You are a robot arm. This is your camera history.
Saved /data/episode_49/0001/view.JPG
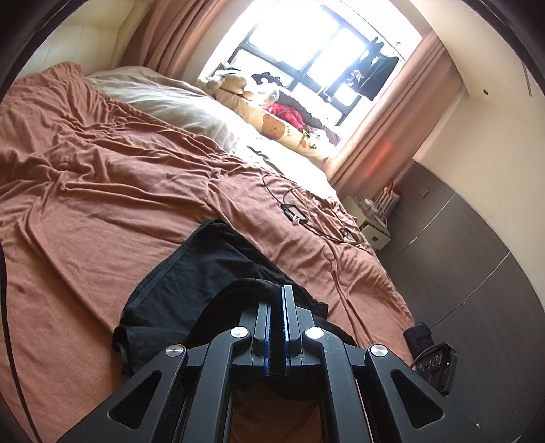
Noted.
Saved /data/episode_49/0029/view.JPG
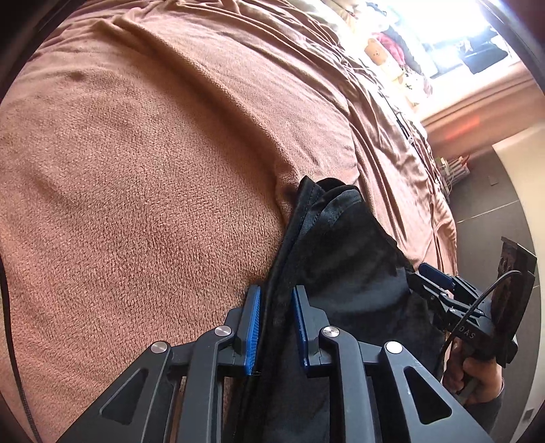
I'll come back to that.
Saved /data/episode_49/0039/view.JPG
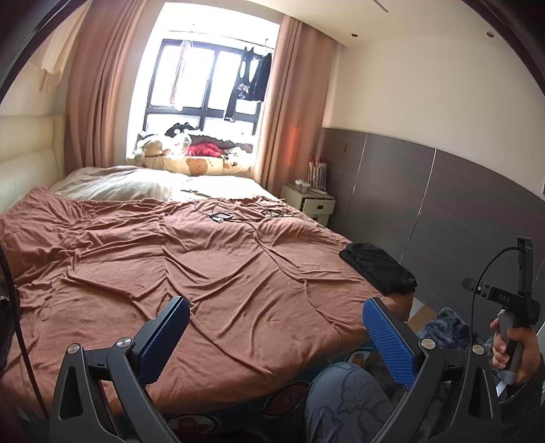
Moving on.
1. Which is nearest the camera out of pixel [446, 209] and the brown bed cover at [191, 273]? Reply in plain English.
Between pixel [446, 209] and the brown bed cover at [191, 273], the one that comes first in depth is the brown bed cover at [191, 273].
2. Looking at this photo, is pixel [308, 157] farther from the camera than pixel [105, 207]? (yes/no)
yes
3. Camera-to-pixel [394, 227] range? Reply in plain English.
Seen from the camera, pixel [394, 227] lies at a depth of 149.3 centimetres.
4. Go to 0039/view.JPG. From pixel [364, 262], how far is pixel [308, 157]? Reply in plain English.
The distance of pixel [364, 262] from pixel [308, 157] is about 159.1 centimetres.
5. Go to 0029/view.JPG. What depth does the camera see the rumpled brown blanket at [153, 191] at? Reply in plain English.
The camera is separated from the rumpled brown blanket at [153, 191] by 9.2 centimetres.
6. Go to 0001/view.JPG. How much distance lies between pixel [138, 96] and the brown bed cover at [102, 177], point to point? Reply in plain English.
distance from pixel [138, 96] to the brown bed cover at [102, 177] is roughly 54.4 centimetres
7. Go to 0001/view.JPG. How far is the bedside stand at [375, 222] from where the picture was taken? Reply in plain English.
From the look of it, the bedside stand at [375, 222] is 158.2 centimetres from the camera.
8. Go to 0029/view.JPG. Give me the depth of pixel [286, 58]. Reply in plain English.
The camera depth at pixel [286, 58] is 23.3 centimetres.
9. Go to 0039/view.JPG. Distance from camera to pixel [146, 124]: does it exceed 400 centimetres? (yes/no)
no
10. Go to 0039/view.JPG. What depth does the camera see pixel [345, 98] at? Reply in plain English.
From the lens, pixel [345, 98] is about 173.3 centimetres away.
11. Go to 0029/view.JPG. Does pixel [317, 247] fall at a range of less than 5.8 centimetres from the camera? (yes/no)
no
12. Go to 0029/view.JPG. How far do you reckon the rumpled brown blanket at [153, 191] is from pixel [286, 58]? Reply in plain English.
In the real scene, the rumpled brown blanket at [153, 191] and pixel [286, 58] are separated by 29.8 centimetres, point to point.
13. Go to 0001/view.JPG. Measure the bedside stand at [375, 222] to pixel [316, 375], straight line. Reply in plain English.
Pixel [316, 375] lies at a distance from the bedside stand at [375, 222] of about 173.7 centimetres.
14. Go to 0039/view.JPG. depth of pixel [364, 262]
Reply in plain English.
Pixel [364, 262] has a depth from the camera of 77.3 centimetres.
